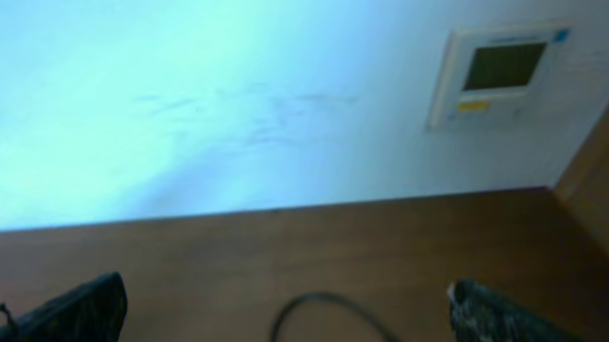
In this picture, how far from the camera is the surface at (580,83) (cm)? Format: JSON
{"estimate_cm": 43.6}
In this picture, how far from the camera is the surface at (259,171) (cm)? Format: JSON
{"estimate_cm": 47.4}
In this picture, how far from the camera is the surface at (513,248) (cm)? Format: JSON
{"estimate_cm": 47.4}
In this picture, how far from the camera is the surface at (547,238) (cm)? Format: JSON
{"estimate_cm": 48.7}
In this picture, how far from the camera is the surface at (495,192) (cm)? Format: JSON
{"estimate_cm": 55.3}
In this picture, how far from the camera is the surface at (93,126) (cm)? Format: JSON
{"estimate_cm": 39.9}
